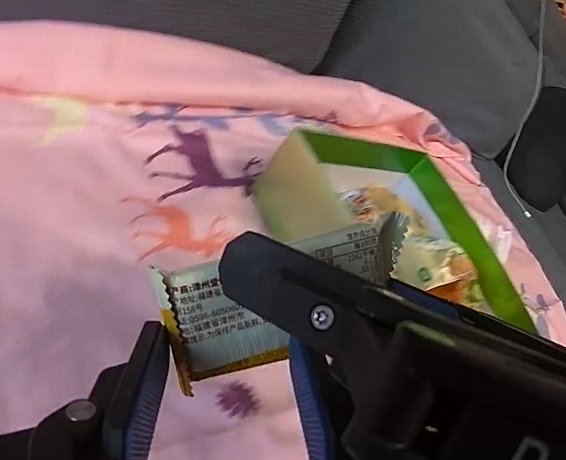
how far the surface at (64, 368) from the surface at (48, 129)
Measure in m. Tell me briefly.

Just about 0.195 meters.

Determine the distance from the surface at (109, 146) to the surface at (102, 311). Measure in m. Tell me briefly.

Around 0.145 meters.

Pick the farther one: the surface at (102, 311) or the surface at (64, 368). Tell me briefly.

The surface at (102, 311) is more distant.

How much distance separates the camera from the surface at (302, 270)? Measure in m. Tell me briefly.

Roughly 0.089 meters.

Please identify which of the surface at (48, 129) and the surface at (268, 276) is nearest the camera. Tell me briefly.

The surface at (268, 276), it seems.

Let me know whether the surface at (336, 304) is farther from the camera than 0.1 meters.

no

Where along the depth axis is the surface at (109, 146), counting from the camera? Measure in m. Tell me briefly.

It's roughly 0.299 meters from the lens.

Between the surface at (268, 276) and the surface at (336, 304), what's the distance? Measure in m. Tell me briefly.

~0.022 meters

